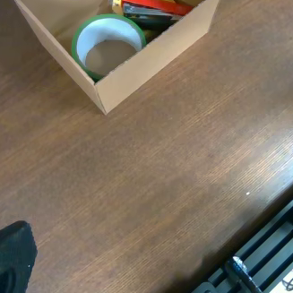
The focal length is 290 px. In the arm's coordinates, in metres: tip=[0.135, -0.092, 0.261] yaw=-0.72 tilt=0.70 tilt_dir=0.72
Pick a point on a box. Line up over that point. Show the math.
Box: pixel (152, 60)
Going straight down, the gripper lands at: (154, 211)
Gap right in the image ~ -0.008 m
Gap up in the image ~ 0.175 m
Image right, in the arm's axes = (cos(yaw), sin(yaw)) = (cos(-0.72), sin(-0.72)) = (0.752, -0.659)
Image up, in the arm's axes = (-sin(yaw), cos(yaw)) = (0.659, 0.752)
Move = gap right * image right + gap up * image up = -0.008 * (0.752, -0.659) + 0.175 * (0.659, 0.752) = (0.109, 0.137) m
New position = tip + move = (0.135, -0.092) + (0.109, 0.137) = (0.244, 0.045) m
Distance to move = sqrt(0.109**2 + 0.137**2) = 0.175 m
Lined up to begin with (within 0.02 m)? 0.175 >= 0.02, so no
